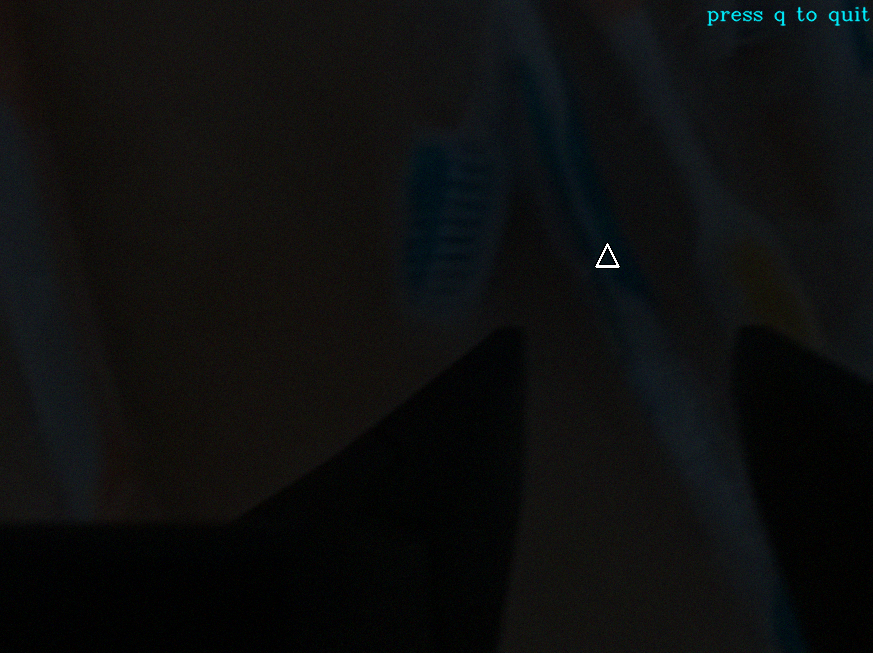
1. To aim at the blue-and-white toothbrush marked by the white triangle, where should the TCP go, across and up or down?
0.1 in to the left and 0.3 in up
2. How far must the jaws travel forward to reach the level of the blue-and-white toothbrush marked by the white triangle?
0.7 in
